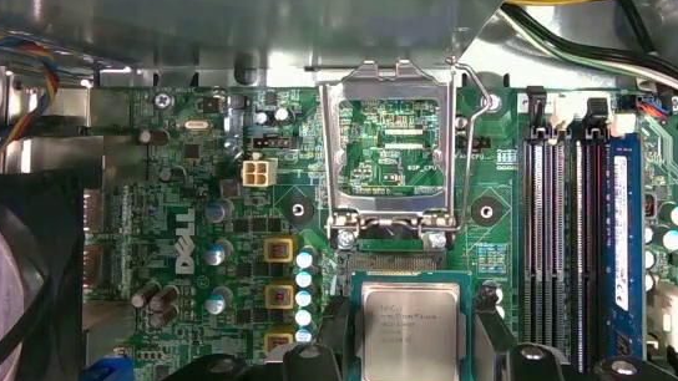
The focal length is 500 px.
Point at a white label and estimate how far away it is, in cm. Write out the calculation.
Position in the image: (622, 164)
Opposite edges: (620, 156), (622, 308)
Apparent span = sqrt((622 - 620)^2 + (308 - 156)^2) = 152 px
Physical span ≈ 5.3 cm
Depth = focal length * physical span / apparent span = 500 * 5.3 / 152 = 17.4 cm
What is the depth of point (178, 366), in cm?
19.8
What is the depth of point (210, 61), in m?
0.19
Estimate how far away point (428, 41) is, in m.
0.15
